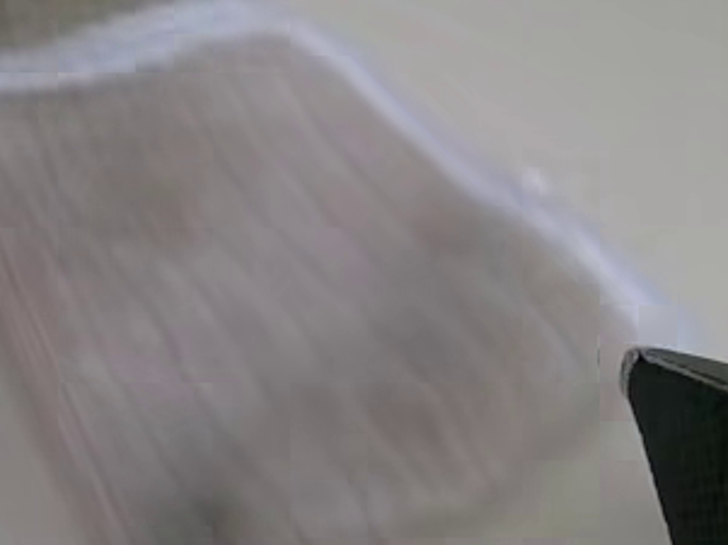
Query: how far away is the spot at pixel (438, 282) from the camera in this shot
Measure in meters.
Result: 0.223 meters.
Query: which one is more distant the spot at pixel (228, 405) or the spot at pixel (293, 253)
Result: The spot at pixel (293, 253).
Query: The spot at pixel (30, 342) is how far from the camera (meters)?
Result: 0.198 meters.
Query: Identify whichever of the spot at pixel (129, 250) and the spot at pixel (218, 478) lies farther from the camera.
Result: The spot at pixel (129, 250).
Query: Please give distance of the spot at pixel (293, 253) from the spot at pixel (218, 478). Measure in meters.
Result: 0.063 meters.
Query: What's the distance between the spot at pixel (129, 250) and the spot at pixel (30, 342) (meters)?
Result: 0.033 meters.
